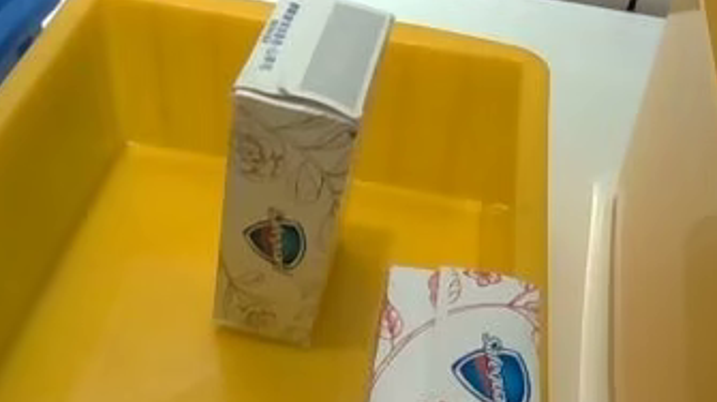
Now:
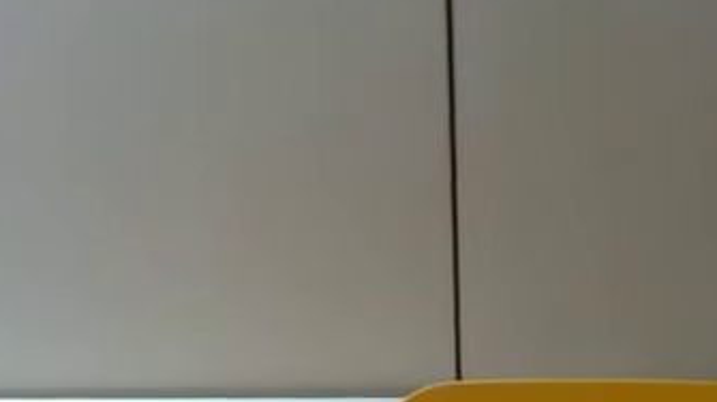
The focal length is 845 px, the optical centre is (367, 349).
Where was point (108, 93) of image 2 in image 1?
out of view
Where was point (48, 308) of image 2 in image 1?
out of view
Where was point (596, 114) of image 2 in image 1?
out of view
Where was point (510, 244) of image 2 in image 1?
out of view
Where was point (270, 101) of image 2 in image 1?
out of view
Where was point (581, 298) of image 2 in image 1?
out of view
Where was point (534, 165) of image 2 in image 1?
out of view
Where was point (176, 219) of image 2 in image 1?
out of view
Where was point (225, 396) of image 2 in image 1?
out of view
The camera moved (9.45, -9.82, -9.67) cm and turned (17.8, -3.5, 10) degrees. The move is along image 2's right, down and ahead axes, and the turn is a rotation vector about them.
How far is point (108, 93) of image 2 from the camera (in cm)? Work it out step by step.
Match in image 1: out of view, so can't triangulate
Estimated depth ~ 50.5 cm
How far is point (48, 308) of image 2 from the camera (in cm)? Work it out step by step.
Match in image 1: out of view, so can't triangulate
Estimated depth ~ 59.7 cm
